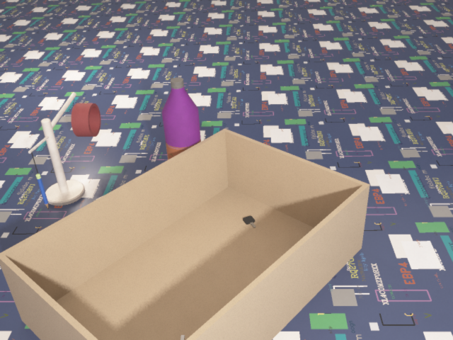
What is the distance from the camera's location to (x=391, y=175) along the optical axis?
1338mm

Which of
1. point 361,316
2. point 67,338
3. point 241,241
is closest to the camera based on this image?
point 67,338

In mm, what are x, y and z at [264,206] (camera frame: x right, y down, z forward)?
(95, 91, 1242)

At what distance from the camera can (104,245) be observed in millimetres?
1056

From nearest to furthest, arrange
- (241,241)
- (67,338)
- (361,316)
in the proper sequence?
(67,338) → (361,316) → (241,241)

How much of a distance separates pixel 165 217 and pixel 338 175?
1.356 feet

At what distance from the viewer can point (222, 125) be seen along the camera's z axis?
162.6 centimetres

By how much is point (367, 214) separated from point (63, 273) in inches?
27.73

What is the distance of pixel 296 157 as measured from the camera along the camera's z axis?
1.112 meters

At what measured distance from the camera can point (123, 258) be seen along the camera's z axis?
1.106m

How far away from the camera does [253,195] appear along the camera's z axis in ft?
4.147

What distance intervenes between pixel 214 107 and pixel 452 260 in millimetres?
957

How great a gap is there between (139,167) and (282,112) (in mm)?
538

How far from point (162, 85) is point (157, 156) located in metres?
0.544

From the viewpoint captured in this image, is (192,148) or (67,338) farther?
(192,148)

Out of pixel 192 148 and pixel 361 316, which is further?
pixel 192 148

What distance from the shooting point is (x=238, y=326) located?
794 mm

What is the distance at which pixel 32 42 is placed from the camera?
8.133 ft

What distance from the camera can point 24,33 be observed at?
260.9 centimetres

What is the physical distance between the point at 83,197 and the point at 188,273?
423 millimetres

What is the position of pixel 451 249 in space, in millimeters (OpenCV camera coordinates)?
(490, 174, 1084)

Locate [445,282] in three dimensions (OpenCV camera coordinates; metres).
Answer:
(0.442, 0.228, 1.004)
